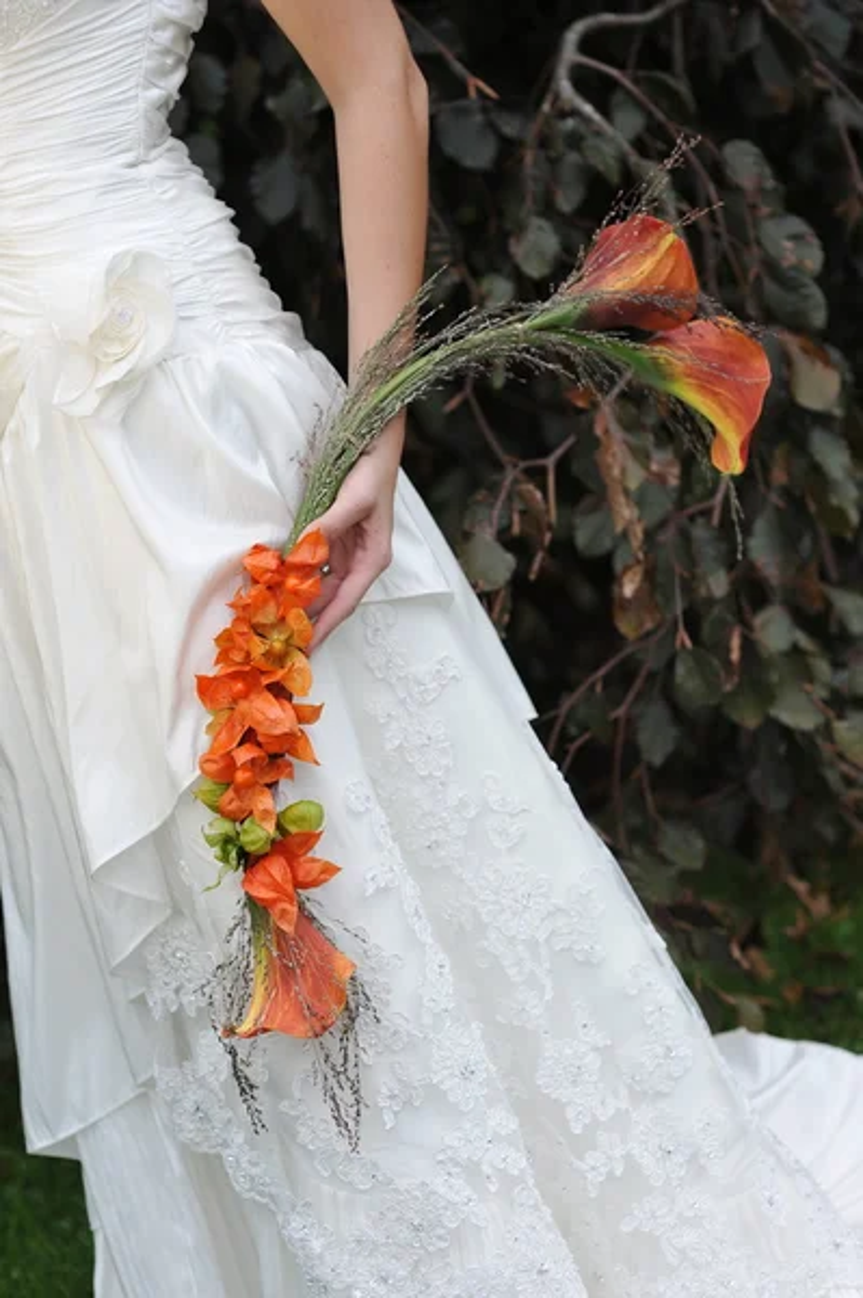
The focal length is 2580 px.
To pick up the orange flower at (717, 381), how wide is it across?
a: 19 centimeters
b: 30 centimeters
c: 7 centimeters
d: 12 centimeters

c

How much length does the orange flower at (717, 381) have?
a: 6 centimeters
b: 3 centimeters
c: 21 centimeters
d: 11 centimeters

d

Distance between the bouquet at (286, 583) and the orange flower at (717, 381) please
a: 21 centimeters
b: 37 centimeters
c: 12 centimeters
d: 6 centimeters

b

